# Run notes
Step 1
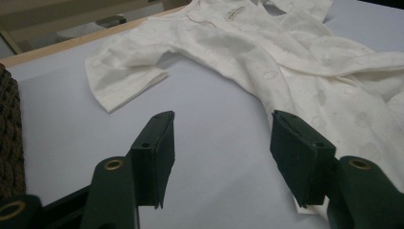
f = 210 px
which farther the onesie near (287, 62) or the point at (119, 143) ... the onesie near (287, 62)
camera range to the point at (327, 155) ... 0.07 metres
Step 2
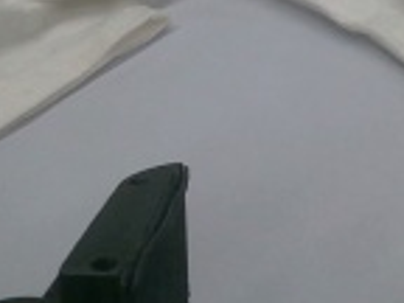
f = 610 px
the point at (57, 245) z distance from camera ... 0.18 metres
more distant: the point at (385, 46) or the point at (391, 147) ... the point at (385, 46)
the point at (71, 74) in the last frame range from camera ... 0.24 metres
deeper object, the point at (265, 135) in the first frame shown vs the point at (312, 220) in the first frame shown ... the point at (265, 135) in the first frame shown
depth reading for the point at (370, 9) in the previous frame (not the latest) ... 0.37 metres
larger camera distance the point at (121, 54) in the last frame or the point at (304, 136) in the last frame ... the point at (121, 54) in the last frame
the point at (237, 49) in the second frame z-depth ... 0.24 metres
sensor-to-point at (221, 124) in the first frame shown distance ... 0.20 metres
